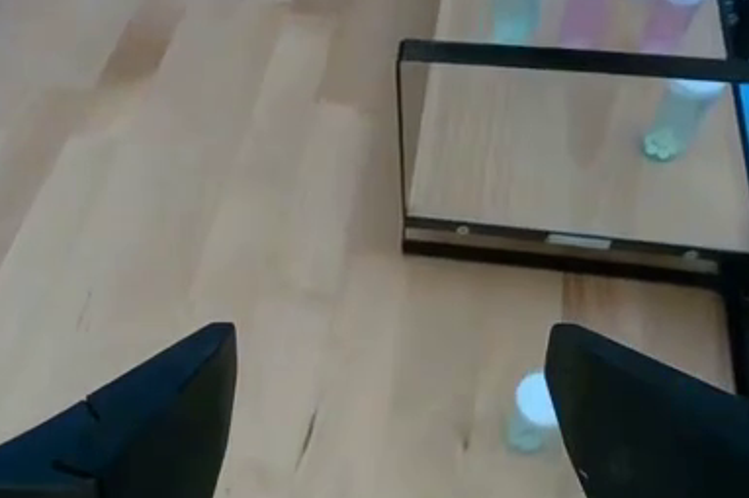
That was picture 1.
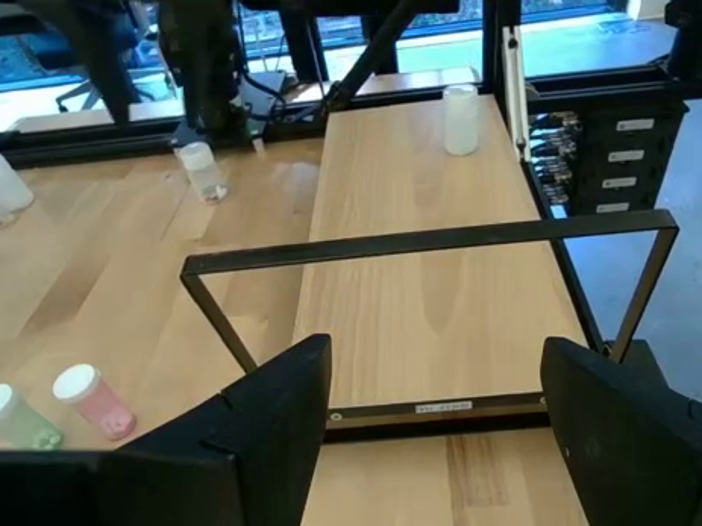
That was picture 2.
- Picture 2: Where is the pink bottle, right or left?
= left
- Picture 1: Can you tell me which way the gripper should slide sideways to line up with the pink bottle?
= right
